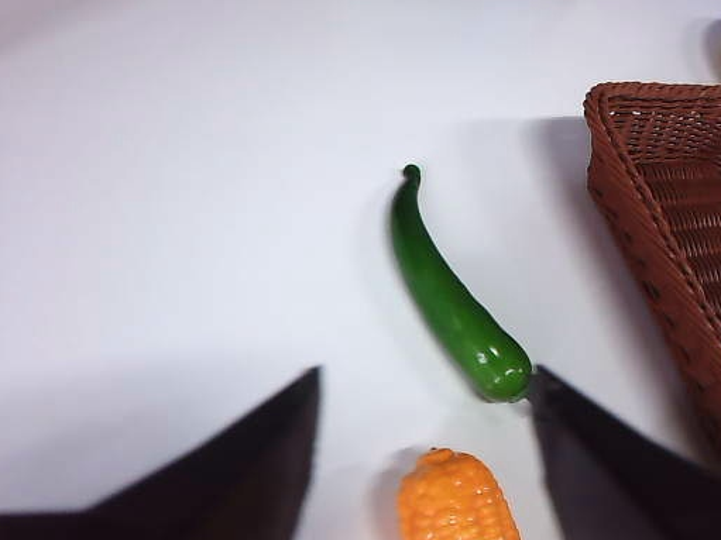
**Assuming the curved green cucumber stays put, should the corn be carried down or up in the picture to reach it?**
up

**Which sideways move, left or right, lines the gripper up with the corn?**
right

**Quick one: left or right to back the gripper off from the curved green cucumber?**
left

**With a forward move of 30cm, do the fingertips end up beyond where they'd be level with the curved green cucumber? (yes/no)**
yes

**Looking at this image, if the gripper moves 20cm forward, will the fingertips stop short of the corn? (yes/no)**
no

